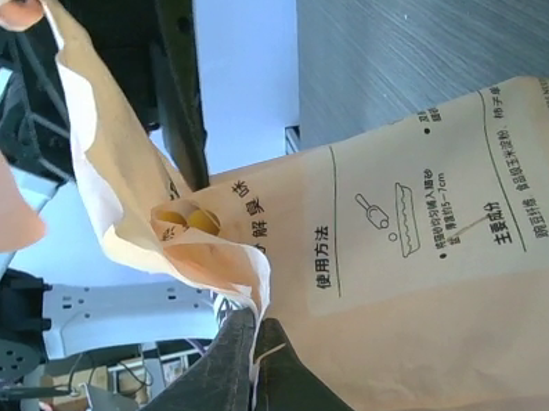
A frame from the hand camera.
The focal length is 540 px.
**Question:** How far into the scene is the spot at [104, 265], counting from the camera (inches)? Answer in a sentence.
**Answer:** In camera coordinates, the spot at [104, 265] has a depth of 34.5 inches.

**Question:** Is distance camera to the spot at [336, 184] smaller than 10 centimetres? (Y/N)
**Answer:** N.

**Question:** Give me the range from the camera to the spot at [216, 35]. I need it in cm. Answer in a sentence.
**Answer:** The distance between the lens and the spot at [216, 35] is 73.4 centimetres.

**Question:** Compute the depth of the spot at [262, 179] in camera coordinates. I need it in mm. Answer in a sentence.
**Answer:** Measured from the camera, the spot at [262, 179] is 188 millimetres away.

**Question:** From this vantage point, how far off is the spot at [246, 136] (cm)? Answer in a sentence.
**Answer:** The spot at [246, 136] lies at roughly 84.0 centimetres from the camera.

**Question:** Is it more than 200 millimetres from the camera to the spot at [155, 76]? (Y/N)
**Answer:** Y.

